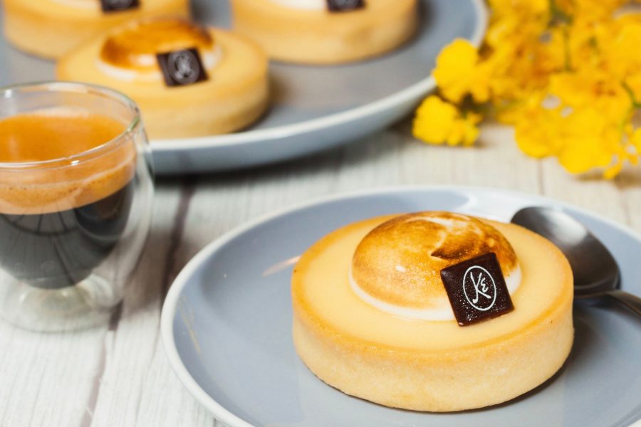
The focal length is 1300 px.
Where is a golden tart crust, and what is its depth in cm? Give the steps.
Location: (431, 344)
Opposite edges: (294, 327), (572, 336)
Span in pixels = √((572 - 294)² + (336 - 327)²) = 278 px
True span ≈ 7.8 cm
Distance = focal length × true span / span in pixels = 1300 × 7.8 / 278 = 36.5 cm
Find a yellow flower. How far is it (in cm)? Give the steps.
Location: (444, 124)
Opposite edges: (416, 116), (478, 132)
Span in pixels = √((478 - 416)² + (132 - 116)²) = 64 px
True span ≈ 2.7 cm
Distance = focal length × true span / span in pixels = 1300 × 2.7 / 64 = 54.8 cm
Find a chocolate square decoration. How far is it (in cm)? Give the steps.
Location: (476, 290)
Opposite edges: (462, 262), (491, 317)
Span in pixels = √((491 - 462)² + (317 - 262)²) = 62 px
True span ≈ 1.8 cm
Distance = focal length × true span / span in pixels = 1300 × 1.8 / 62 = 37.7 cm
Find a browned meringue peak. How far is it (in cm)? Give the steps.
Location: (423, 256)
Opposite edges: (352, 275), (504, 238)
Span in pixels = √((504 - 352)² + (275 - 238)²) = 156 px
True span ≈ 4.5 cm
Distance = focal length × true span / span in pixels = 1300 × 4.5 / 156 = 37.5 cm
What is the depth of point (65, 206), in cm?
40.6
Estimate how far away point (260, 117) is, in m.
0.551
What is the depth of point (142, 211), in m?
0.436
